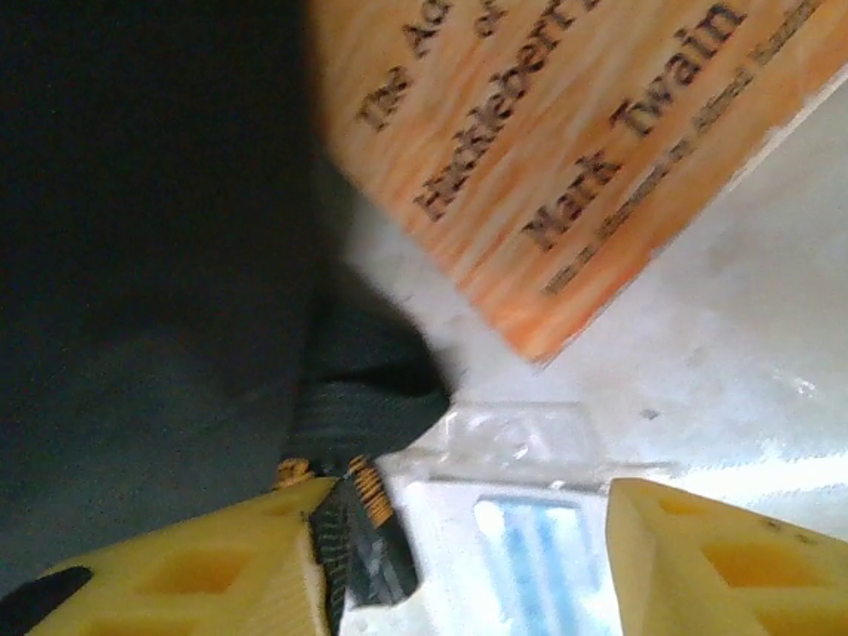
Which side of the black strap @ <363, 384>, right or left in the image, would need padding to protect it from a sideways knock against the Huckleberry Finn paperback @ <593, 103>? right
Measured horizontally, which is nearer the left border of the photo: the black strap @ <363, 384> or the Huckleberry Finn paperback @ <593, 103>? the black strap
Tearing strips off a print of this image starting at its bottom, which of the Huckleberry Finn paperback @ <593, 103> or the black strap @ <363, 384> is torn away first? the black strap
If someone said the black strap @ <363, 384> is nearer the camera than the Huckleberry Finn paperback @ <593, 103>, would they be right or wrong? wrong
